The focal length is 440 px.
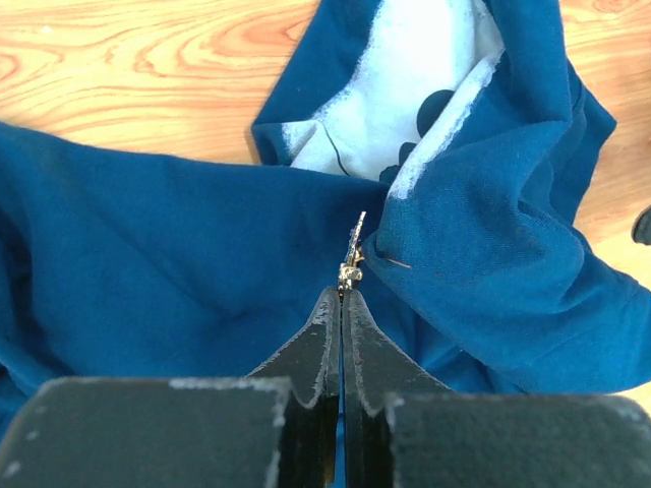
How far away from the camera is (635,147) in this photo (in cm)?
27.6

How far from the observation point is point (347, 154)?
0.216 meters

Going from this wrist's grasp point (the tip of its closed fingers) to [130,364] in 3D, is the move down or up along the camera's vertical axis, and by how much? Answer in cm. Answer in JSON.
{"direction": "down", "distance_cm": 2.5}

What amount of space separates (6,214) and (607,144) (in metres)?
0.320

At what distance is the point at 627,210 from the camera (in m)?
0.270

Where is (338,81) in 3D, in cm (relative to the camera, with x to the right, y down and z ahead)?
(0.7, -8.3, 22.6)

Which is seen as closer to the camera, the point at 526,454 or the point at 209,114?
the point at 526,454

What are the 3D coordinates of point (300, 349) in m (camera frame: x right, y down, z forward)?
(-0.005, 0.023, 0.094)

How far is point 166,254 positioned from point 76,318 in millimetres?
39

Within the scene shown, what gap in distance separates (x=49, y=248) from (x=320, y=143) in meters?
0.111

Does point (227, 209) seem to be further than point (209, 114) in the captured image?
No

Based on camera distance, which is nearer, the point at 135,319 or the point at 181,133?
the point at 135,319

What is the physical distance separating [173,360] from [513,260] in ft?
0.422

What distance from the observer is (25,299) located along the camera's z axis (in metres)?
0.163

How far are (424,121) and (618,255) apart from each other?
0.517 feet

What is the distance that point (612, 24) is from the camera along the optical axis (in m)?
0.281

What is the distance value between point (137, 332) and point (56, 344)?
0.089 feet

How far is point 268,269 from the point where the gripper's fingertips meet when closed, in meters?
0.049

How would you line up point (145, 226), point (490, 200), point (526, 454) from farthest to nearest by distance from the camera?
point (145, 226)
point (490, 200)
point (526, 454)

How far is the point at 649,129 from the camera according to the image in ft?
0.919

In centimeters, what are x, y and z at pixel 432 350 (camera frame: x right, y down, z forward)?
(5.1, 5.1, 20.7)

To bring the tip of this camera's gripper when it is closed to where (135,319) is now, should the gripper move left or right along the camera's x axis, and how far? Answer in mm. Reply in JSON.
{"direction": "left", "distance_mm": 76}

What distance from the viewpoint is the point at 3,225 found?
6.58 inches

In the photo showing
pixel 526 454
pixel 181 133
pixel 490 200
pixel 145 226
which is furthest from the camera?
pixel 181 133

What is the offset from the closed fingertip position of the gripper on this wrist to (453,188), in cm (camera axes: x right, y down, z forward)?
(3.8, -3.8, 0.2)

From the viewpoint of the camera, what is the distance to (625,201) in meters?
0.270

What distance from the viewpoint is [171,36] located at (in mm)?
220
